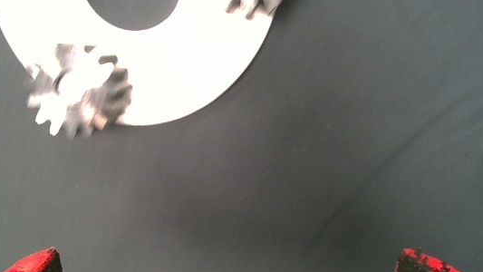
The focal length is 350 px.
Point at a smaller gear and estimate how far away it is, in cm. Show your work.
Pixel: (84, 96)
Edges: (31, 91), (130, 91)
Span in pixels = 130 − 31 = 99 px
True span ≈ 4.4 cm
Depth = focal length × true span ÷ span in pixels = 350 × 4.4 ÷ 99 = 15.6 cm
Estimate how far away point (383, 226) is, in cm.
19.9
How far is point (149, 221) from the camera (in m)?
0.21
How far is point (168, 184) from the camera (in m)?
0.20
